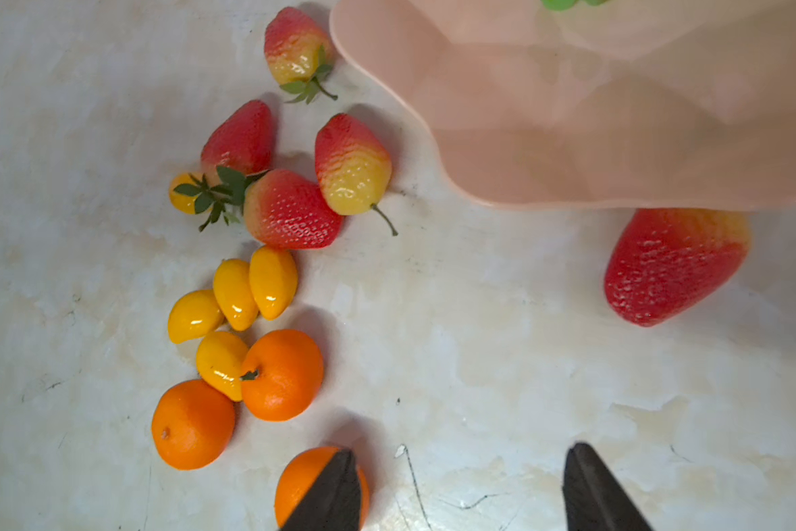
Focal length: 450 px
Operator: how far in front of the tool tip is the fruit bowl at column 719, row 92, along the approach
Robot: 0.125 m.
Operator: Please tell me the depth of the strawberry at column 678, row 253 as seen from the camera.
Robot: 0.169 m.
Operator: sideways move needed to align with the strawberry at column 678, row 253?
Robot: 0.079 m to the right.
Operator: sideways + vertical offset from gripper axis to the fruit bowl
Robot: 0.103 m to the right, 0.048 m up.
Operator: Relative to the claw's center line in the wrist camera, how far up or down is the strawberry at column 678, row 253?
Robot: 0.002 m up.
